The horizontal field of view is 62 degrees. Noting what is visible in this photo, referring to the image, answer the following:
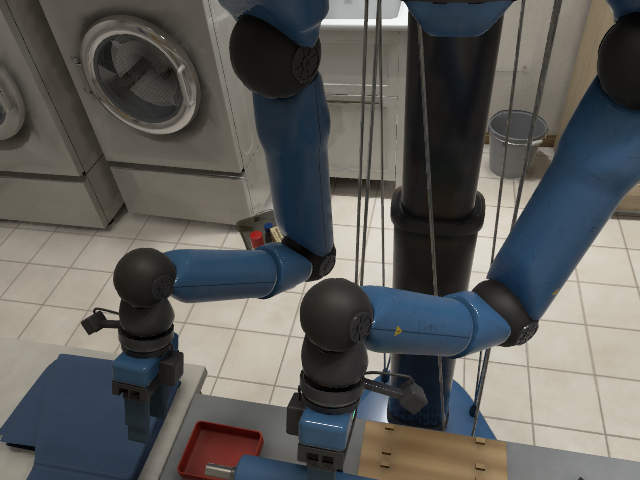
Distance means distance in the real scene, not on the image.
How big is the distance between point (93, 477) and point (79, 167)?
1830 mm

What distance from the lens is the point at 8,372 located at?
116.8 centimetres

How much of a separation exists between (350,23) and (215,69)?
57.5 cm

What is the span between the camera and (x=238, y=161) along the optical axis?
235.9 centimetres

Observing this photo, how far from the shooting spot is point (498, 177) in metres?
2.805

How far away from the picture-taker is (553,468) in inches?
35.94

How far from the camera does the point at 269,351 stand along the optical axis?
6.958 ft

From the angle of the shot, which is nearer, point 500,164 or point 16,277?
point 16,277

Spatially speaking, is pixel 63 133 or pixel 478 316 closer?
pixel 478 316

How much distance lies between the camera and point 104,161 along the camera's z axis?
2.649 metres

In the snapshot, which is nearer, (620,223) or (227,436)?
(227,436)

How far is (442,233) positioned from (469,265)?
12.2cm

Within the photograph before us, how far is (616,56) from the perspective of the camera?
1.850 ft

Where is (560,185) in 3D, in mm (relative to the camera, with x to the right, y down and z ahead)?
(287, -65, 640)

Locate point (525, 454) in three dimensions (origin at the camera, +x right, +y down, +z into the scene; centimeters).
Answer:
(35.8, 37.3, 93.4)

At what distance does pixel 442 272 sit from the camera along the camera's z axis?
1082mm

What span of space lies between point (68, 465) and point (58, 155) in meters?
1.786

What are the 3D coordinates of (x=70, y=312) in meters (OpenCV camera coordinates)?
(-1.093, 0.318, 2.350)

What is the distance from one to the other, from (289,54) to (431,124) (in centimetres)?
32.5

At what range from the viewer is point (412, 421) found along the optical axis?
151.5 cm

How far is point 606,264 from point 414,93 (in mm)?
1864

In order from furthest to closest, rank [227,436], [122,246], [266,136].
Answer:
[122,246]
[227,436]
[266,136]

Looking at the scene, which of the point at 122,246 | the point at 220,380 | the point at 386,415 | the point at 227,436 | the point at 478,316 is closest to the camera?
the point at 478,316
